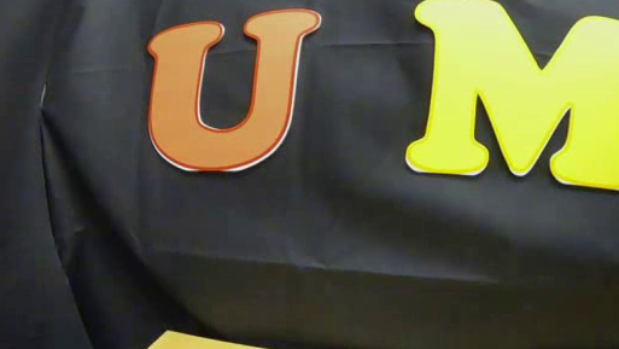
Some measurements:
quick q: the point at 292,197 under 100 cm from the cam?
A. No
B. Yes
B
